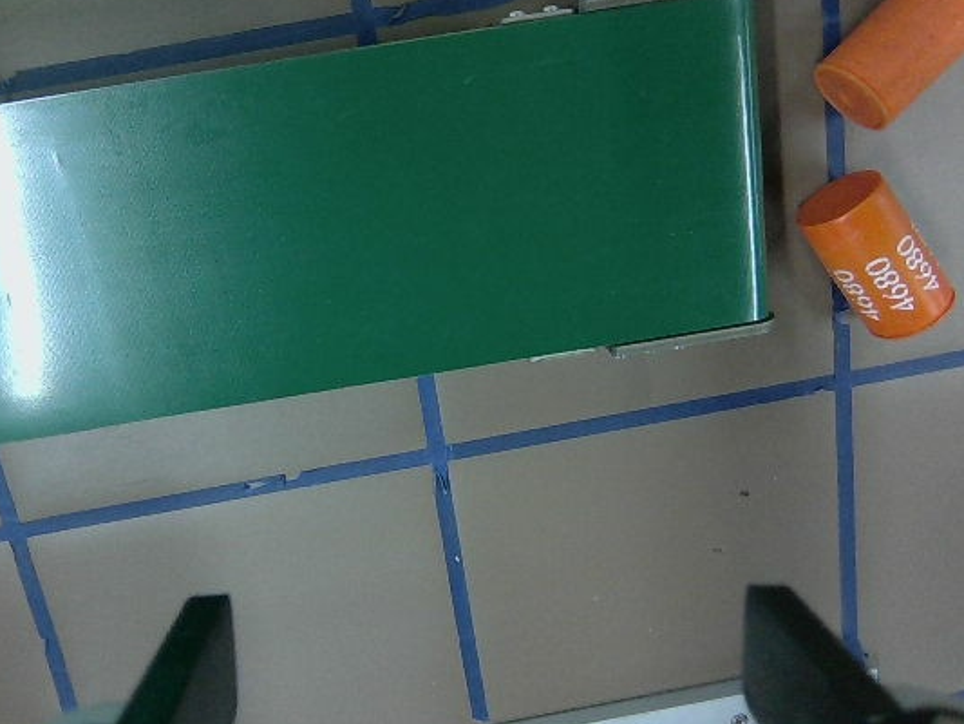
How far must I translate sideways so my jaws align with the orange cylinder at <943, 8>?
right by 23.3 centimeters
how far away is the orange cylinder at <943, 8> from the camera in this shot
39.4 centimeters
in gripper frame, up/down to the orange cylinder at <943, 8>?
up by 17.1 centimeters
